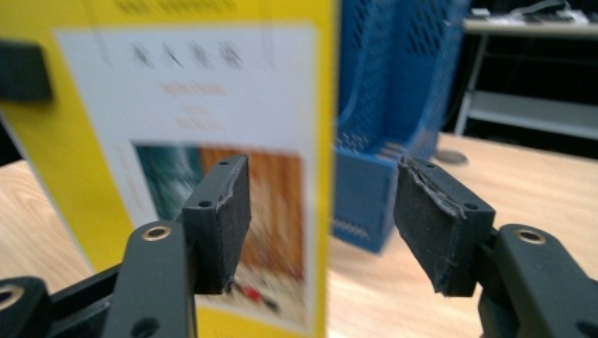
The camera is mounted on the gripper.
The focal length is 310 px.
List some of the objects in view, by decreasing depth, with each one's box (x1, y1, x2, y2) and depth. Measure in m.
grey metal shelf: [468, 92, 598, 141], 1.529 m
blue plastic basket: [333, 0, 470, 252], 0.438 m

